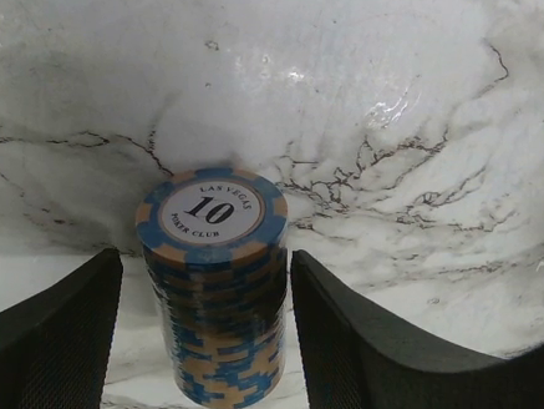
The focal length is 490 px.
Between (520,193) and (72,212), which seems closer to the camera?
(72,212)

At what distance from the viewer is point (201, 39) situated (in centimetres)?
12.0

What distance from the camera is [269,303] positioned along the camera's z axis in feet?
0.435

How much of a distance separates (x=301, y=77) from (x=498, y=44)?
0.200 feet

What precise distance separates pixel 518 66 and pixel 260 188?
8.9cm

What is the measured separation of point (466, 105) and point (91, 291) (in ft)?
0.410

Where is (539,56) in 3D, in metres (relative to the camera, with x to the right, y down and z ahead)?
(0.082, -0.045, 0.156)

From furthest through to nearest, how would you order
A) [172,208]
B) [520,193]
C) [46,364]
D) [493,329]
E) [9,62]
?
[493,329], [520,193], [172,208], [9,62], [46,364]

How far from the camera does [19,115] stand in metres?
0.117

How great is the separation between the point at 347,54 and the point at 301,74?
0.014 meters

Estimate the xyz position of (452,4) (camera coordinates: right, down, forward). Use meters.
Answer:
(0.049, -0.054, 0.136)

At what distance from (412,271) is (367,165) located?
0.064 m

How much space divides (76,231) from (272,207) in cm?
6.1

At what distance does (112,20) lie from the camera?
111 millimetres

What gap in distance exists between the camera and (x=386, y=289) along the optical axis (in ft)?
0.678

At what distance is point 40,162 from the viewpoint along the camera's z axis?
12.6 centimetres

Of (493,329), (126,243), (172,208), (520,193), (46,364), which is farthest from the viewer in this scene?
(493,329)

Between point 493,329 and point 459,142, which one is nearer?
point 459,142

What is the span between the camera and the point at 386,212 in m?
0.178

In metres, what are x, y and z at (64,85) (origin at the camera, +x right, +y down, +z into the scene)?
(-0.052, -0.030, 0.116)

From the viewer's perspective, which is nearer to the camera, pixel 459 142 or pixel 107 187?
pixel 107 187

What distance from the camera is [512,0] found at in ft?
0.461

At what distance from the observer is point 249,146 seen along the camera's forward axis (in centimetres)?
14.4
